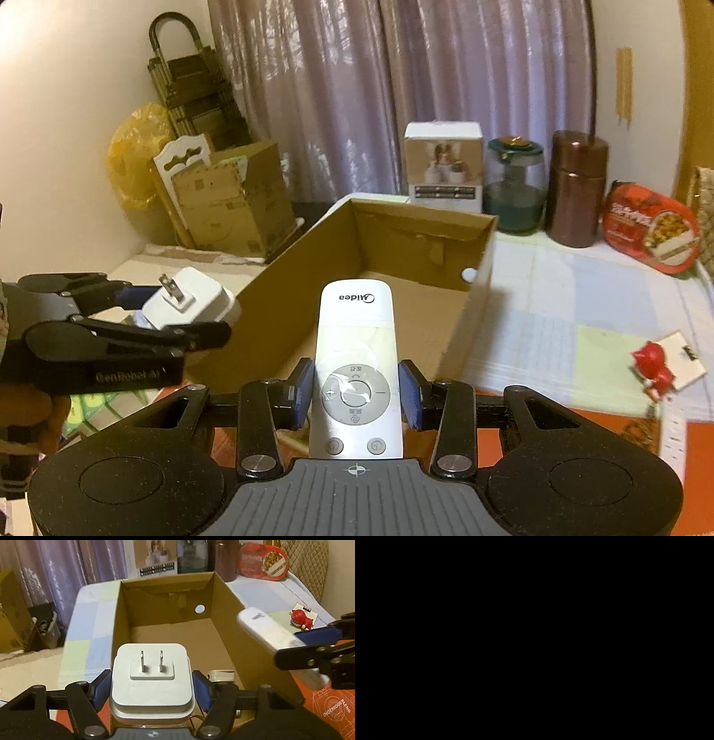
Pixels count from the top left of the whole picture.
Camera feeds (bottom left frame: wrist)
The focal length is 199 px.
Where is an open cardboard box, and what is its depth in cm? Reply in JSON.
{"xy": [224, 595], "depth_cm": 38.2}
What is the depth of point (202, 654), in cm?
40.6
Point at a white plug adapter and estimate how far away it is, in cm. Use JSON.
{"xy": [152, 685], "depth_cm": 12.4}
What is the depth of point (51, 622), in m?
1.412
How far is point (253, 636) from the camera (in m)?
0.172
